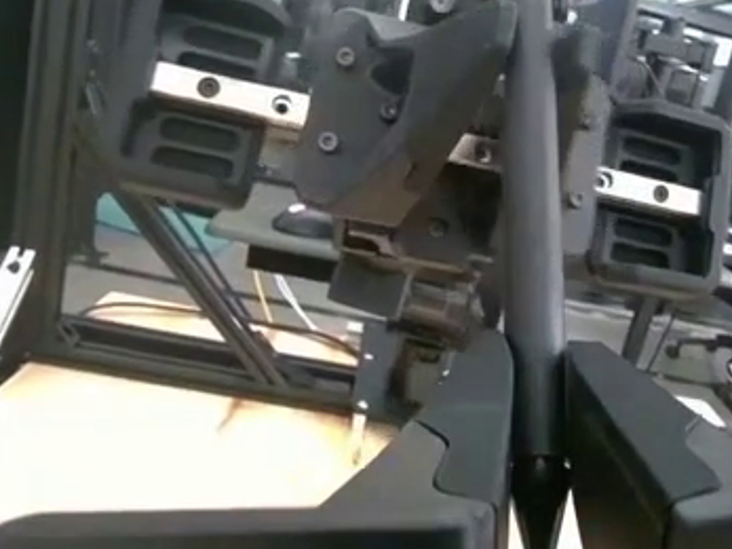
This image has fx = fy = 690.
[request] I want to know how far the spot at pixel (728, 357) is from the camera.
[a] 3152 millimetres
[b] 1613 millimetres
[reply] a
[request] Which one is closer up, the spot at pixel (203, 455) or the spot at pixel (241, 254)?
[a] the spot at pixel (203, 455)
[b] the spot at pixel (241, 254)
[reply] a
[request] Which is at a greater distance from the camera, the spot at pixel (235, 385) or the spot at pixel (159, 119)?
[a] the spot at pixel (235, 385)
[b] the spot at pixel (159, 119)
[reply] a
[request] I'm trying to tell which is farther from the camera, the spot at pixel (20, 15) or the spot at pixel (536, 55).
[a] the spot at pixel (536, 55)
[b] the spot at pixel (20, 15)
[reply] b
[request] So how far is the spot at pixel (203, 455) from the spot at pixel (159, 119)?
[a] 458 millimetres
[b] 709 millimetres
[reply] a
